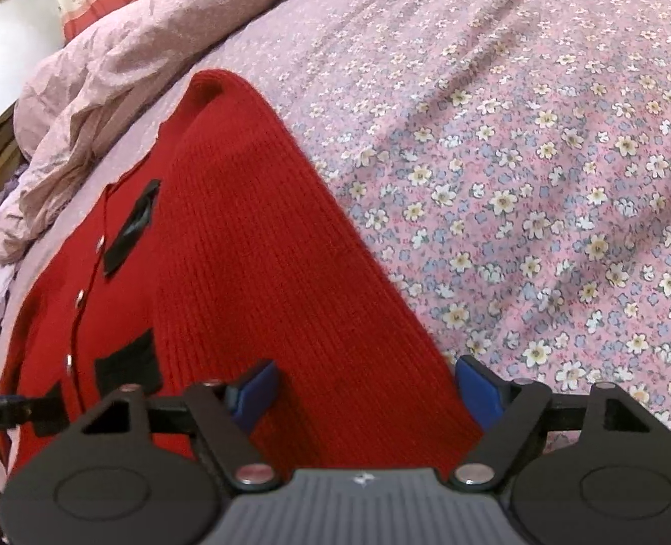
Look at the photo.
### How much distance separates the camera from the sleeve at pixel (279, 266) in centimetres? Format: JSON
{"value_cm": 16.8}

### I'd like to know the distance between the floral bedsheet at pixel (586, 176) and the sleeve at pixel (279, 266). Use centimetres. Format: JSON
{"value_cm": 13.8}

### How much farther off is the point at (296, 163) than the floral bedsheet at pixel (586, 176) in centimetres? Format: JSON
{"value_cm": 6.6}

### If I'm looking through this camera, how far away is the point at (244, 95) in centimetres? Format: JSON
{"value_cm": 24.3}

